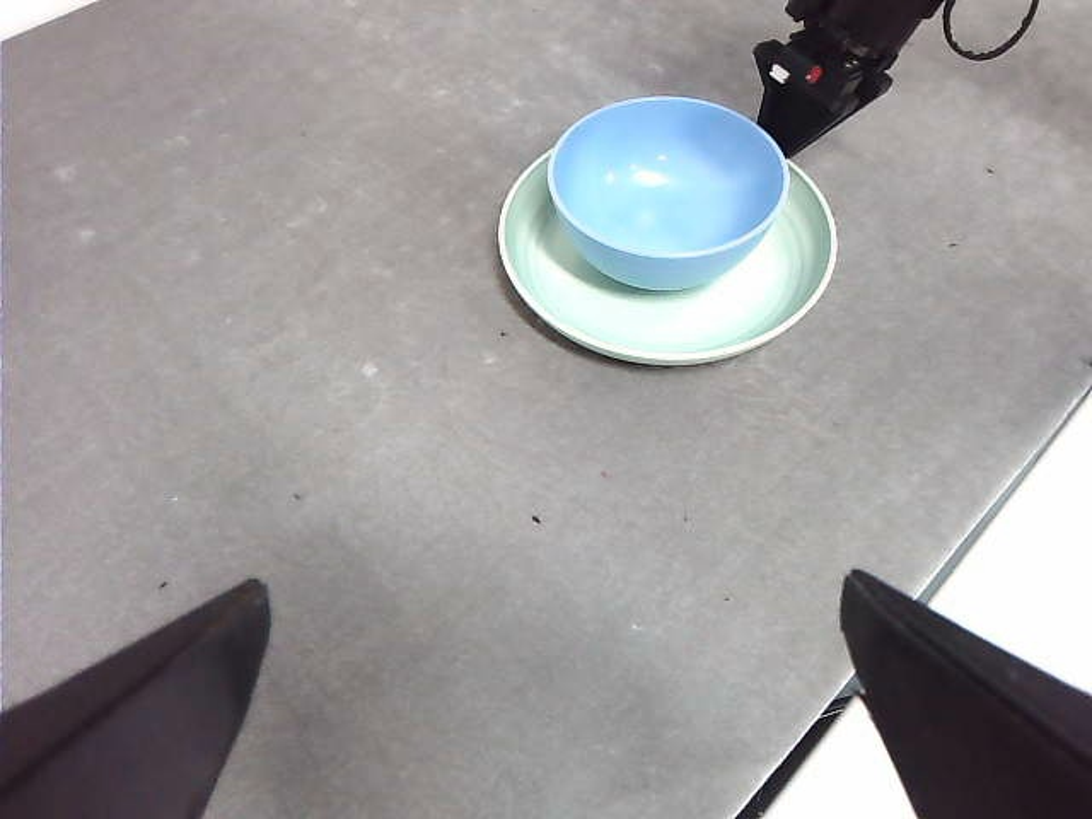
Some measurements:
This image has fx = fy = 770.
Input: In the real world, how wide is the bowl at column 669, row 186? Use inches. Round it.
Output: Roughly 5 inches.
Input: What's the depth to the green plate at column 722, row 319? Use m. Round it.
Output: Estimated at 0.44 metres.
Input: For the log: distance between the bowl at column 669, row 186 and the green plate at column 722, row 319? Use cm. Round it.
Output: approx 11 centimetres
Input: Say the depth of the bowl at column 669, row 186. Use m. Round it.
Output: Somewhere near 0.50 metres.
